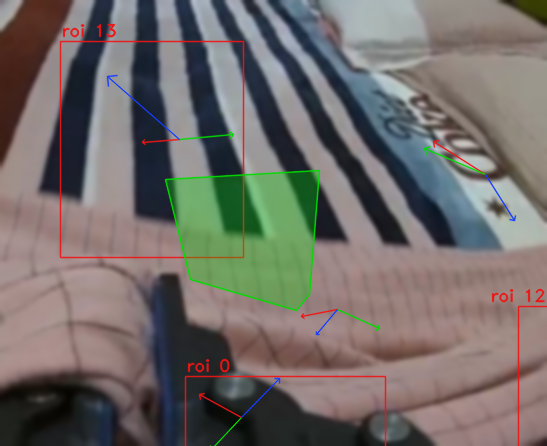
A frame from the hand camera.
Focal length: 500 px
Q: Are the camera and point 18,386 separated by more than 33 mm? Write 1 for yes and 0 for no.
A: 1
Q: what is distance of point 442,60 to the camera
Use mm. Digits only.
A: 750
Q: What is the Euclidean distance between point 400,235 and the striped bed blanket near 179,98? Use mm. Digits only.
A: 272
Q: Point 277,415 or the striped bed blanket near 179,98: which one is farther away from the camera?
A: striped bed blanket near 179,98
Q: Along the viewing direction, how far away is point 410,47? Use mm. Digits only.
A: 775
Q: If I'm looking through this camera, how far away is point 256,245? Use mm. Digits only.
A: 347
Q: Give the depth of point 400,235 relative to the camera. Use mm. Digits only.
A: 434
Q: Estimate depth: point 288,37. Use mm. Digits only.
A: 812
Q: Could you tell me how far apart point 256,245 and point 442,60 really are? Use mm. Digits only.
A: 564
